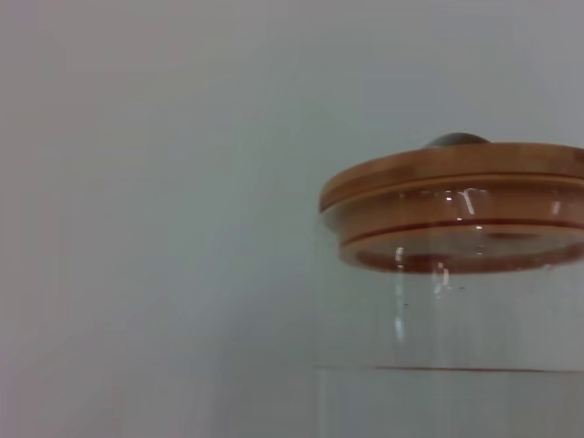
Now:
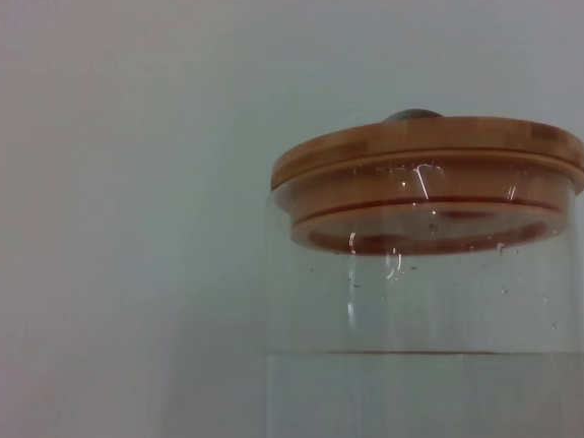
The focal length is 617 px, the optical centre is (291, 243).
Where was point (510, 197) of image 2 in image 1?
[553, 219]
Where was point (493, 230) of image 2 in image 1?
[537, 250]
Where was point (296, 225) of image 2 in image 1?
[344, 245]
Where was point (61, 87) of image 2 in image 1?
[120, 115]
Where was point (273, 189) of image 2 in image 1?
[322, 211]
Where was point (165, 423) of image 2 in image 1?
[215, 434]
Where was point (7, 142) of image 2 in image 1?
[71, 167]
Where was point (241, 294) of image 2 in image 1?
[287, 310]
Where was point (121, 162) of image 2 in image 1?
[175, 184]
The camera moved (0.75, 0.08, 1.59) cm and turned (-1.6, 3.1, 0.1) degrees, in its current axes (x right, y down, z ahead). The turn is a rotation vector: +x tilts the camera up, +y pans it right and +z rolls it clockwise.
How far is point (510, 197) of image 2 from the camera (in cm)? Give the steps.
Match in image 1: (553, 219)
Lens distortion: small
Without the rotation = (553, 219) rotated by (1.6, -3.1, -0.1) degrees = (515, 202)
Parallax in x = 515 - 510 = 5 px, too small to triangulate
Depth ≈ 24.6 cm
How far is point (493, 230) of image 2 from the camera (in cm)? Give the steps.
Match in image 1: (537, 250)
Lens distortion: small
Without the rotation = (537, 250) rotated by (1.6, -3.1, -0.1) degrees = (499, 232)
Parallax in x = 499 - 493 = 6 px, too small to triangulate
Depth ≈ 26.9 cm
